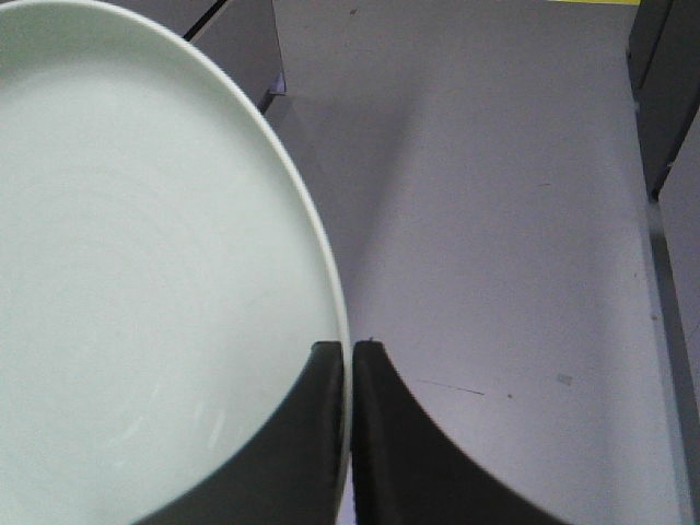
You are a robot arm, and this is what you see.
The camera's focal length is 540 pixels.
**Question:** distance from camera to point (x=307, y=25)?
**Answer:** 2.56 m

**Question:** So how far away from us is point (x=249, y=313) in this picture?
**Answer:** 0.17 m

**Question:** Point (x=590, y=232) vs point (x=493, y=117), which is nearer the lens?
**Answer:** point (x=590, y=232)

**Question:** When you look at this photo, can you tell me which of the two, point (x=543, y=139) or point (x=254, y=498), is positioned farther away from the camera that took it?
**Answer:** point (x=543, y=139)

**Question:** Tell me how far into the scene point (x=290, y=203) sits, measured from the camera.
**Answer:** 0.16 m

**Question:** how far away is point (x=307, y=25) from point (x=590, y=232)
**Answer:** 1.68 m

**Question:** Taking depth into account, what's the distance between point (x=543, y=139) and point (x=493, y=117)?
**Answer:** 0.20 m

